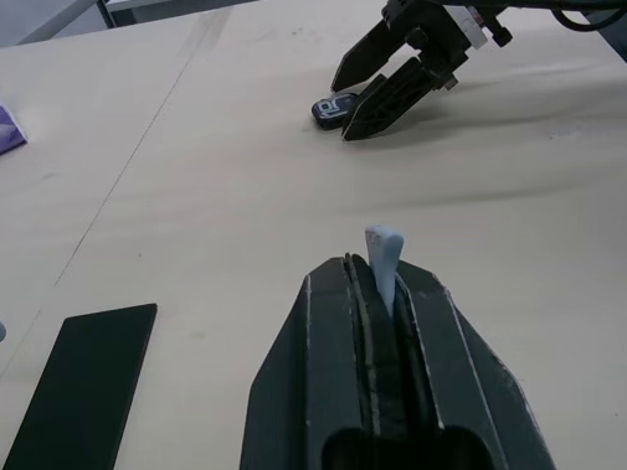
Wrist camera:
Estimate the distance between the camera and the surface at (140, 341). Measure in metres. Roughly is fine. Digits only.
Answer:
0.26
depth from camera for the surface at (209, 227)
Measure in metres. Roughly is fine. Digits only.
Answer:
0.32
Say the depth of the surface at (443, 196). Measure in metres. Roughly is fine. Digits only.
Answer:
0.29
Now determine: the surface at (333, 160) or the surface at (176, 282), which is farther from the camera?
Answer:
surface at (333, 160)
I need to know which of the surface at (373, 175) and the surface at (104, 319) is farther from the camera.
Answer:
surface at (373, 175)
